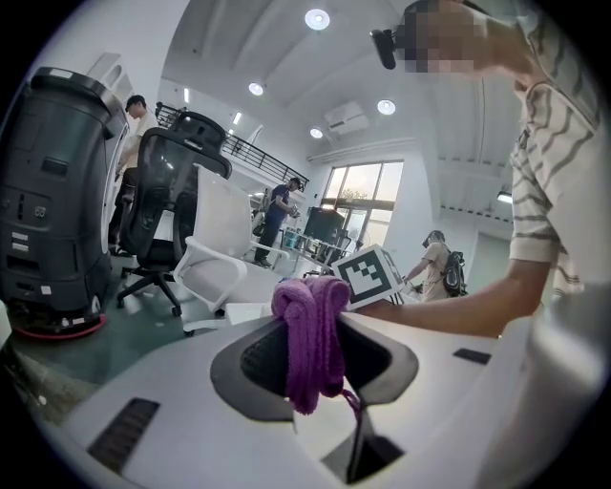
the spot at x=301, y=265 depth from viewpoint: 9 feet.
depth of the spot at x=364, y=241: 15 feet.
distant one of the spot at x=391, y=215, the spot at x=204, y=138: The spot at x=391, y=215.
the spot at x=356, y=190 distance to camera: 17 feet.
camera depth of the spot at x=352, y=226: 17 feet.
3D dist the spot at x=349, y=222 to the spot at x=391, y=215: 5 feet.
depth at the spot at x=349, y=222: 17 feet.
